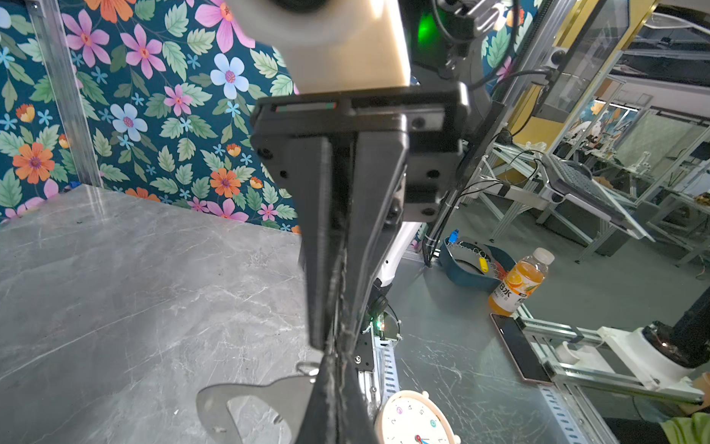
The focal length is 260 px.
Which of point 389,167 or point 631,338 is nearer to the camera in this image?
point 389,167

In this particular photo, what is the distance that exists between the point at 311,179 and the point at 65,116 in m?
0.865

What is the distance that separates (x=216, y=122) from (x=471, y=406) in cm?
82.8

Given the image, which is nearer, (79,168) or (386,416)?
(386,416)

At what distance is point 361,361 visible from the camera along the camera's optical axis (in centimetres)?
49.1

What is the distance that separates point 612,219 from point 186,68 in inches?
37.09

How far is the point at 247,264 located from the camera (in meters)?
0.600

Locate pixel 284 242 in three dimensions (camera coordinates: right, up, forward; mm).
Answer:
(-200, -55, 702)

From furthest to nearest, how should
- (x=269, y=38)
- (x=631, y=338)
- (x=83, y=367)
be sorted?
1. (x=631, y=338)
2. (x=83, y=367)
3. (x=269, y=38)

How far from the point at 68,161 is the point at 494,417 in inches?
44.74

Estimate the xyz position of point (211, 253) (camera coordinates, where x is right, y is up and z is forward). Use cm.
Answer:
(-34.9, -7.1, 59.3)

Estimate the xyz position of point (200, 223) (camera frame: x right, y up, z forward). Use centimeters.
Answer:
(-41.5, -0.5, 65.5)

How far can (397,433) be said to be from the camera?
0.402 m

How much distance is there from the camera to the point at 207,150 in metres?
0.673

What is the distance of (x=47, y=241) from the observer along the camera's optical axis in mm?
480

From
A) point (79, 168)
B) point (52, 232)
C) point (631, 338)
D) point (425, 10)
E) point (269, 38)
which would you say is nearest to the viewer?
point (269, 38)

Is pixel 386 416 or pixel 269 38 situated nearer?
pixel 269 38

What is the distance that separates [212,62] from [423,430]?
804mm

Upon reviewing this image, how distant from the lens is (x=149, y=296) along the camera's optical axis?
465 millimetres

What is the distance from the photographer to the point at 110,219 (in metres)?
0.572

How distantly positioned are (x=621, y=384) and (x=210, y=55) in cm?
121.1

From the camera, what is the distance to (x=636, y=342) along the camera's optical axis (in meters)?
0.726

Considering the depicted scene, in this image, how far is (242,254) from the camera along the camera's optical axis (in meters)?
0.621
